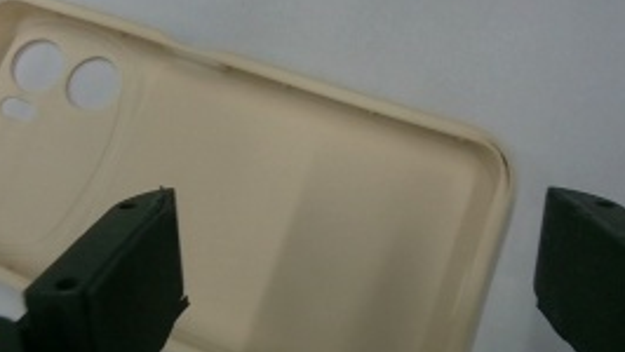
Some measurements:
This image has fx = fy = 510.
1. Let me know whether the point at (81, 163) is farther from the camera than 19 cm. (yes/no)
No.
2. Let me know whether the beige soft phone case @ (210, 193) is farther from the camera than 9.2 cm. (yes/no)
Yes.
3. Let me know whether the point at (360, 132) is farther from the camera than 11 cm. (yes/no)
Yes.
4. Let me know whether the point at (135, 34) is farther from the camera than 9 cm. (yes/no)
Yes.
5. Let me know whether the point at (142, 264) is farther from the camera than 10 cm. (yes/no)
No.
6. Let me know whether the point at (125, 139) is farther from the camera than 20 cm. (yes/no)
No.
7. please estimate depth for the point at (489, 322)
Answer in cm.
13.1 cm.
